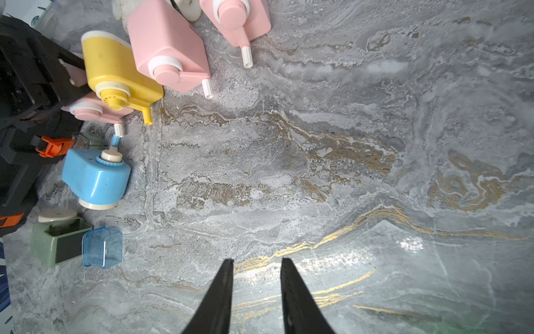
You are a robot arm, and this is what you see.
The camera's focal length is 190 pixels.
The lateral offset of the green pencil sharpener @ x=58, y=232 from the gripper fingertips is thirty-four centimetres left.
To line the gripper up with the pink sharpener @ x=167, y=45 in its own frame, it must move ten centimetres up.
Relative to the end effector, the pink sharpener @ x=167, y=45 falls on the left.
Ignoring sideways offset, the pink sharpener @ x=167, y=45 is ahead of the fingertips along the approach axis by sixteen centimetres.
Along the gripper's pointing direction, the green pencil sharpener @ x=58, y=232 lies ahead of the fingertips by seventeen centimetres.
